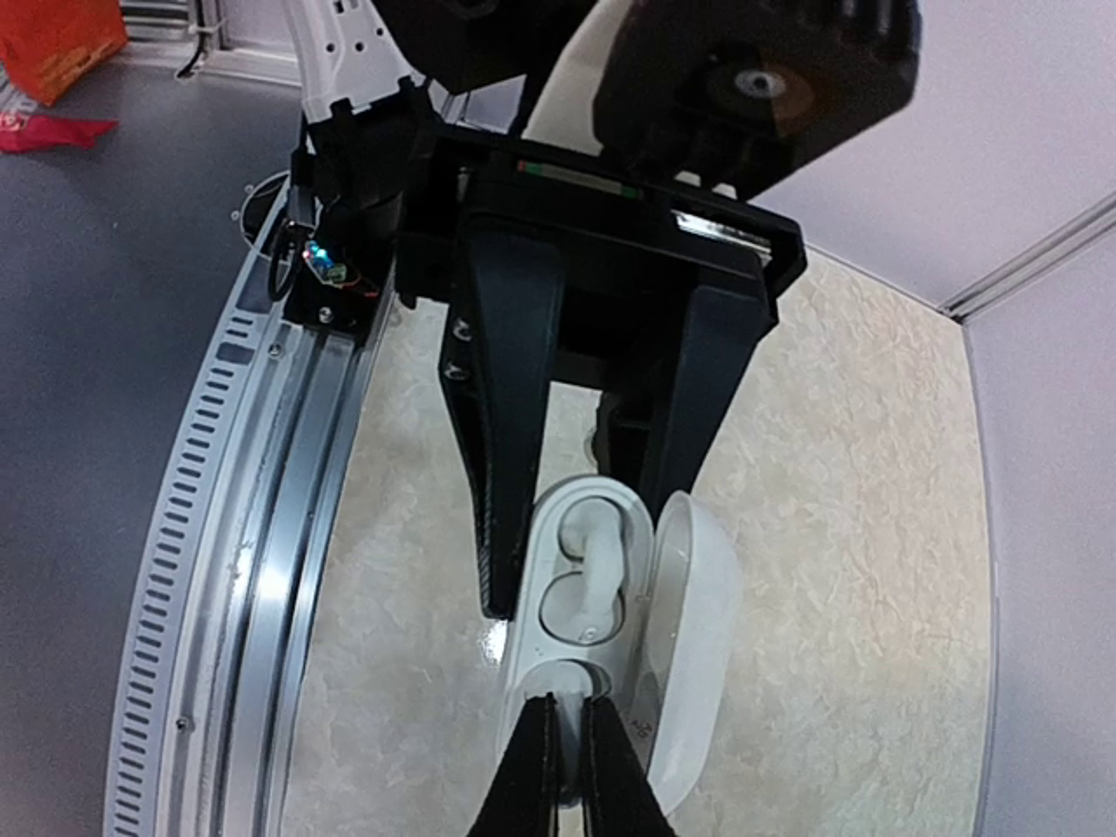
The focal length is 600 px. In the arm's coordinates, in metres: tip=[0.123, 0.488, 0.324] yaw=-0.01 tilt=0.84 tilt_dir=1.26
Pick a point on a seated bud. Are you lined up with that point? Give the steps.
Seated bud: at (593, 562)
Spot straight below the gripper: (567, 723)
Gap right in the image ≈ 0.006 m
Gap up in the image ≈ 0.028 m
Image right, in the arm's axes = (cos(yaw), sin(yaw)) = (cos(-0.01), sin(-0.01)) = (1.000, -0.010)
Image up, in the arm's axes = (-sin(yaw), cos(yaw)) = (0.010, 1.000)
Move = gap right · image right + gap up · image up = 0.006 · (1.000, -0.010) + 0.028 · (0.010, 1.000) = (0.006, 0.028) m
New position = tip + move = (0.123, 0.488) + (0.006, 0.028) = (0.129, 0.516) m
Distance to move = √(0.006² + 0.028²) = 0.029 m
Lined up (within 0.02 m)? 0.029 ≥ 0.02, so no
